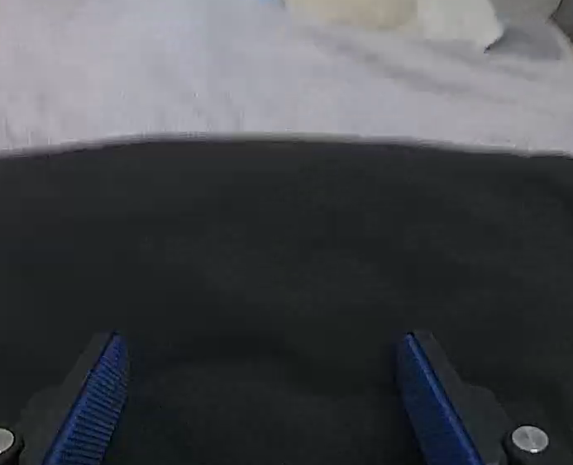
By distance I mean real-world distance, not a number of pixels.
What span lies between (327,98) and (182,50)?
16.8 cm

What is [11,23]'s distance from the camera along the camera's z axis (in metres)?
0.528

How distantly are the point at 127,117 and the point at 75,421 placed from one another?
1.306 ft

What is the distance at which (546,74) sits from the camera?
28.60 inches

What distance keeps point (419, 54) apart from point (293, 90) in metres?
0.250

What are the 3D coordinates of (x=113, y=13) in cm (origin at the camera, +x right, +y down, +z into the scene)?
(-21.5, -27.2, 57.0)

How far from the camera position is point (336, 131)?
0.503m

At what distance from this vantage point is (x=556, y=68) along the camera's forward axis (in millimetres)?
753

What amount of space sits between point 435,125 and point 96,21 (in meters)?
0.425

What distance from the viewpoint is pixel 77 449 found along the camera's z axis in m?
0.086

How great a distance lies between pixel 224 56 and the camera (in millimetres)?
537

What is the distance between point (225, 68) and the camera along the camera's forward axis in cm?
52.5

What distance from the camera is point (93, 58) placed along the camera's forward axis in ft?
1.651

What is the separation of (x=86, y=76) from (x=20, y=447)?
1.568 feet

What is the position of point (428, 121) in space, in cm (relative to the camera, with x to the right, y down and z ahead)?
(16.2, -12.4, 55.5)

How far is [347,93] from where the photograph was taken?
558 millimetres

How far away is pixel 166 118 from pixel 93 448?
395 mm

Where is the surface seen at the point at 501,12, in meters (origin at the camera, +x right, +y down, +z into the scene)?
(0.398, -0.396, 0.812)
